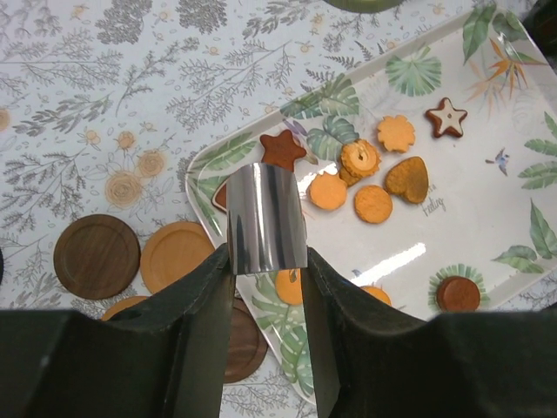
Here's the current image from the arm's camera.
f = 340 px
Looking across the image horizontally, which side of the gripper fingers is the brown star seen at x=283, y=151 on?
right
With the brown star seen at x=283, y=151 as the goal, is the required motion of the pale-topped star seen at x=446, y=117 to the left or to the right in the image?
left
